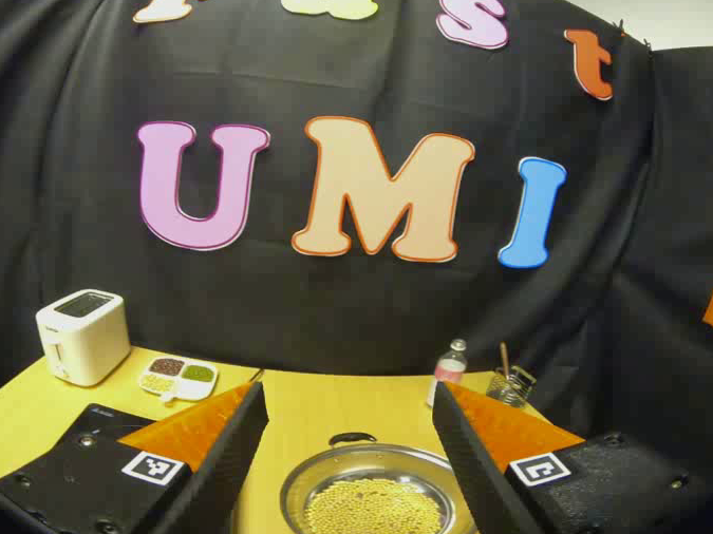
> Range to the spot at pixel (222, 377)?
63.8 cm.
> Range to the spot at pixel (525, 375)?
66.4 cm.
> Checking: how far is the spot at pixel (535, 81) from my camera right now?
59.1 cm.
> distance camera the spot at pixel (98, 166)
55.5 cm.
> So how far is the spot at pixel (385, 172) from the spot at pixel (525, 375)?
58.8 cm.
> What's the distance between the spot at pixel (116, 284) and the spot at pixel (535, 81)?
109.5 cm.
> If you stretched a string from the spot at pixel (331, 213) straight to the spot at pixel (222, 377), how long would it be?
44.6 cm.
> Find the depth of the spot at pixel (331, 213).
62.1 cm.
